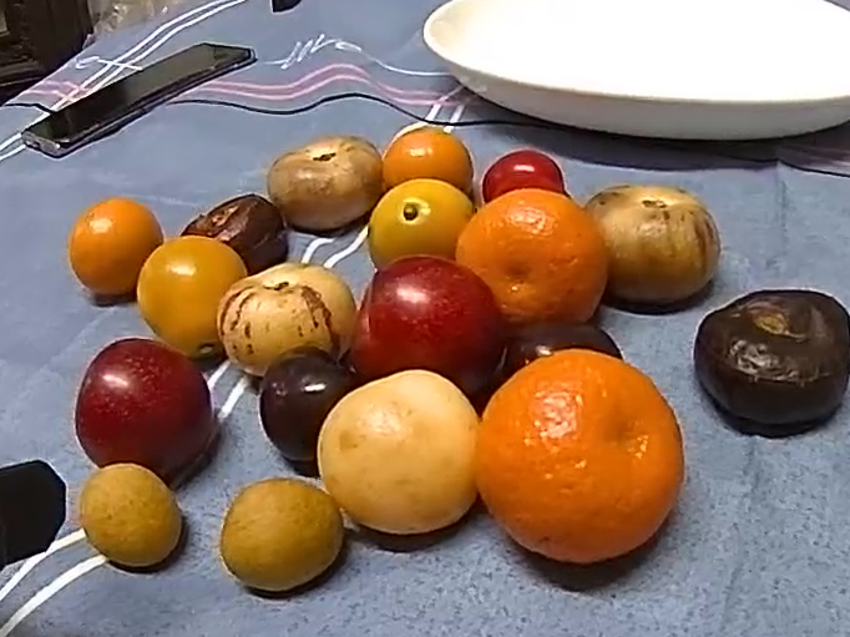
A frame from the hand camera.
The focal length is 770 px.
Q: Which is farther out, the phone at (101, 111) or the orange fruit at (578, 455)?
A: The phone
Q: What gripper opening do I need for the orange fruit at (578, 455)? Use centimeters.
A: 4.4 cm
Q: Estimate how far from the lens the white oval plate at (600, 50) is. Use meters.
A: 0.403 m
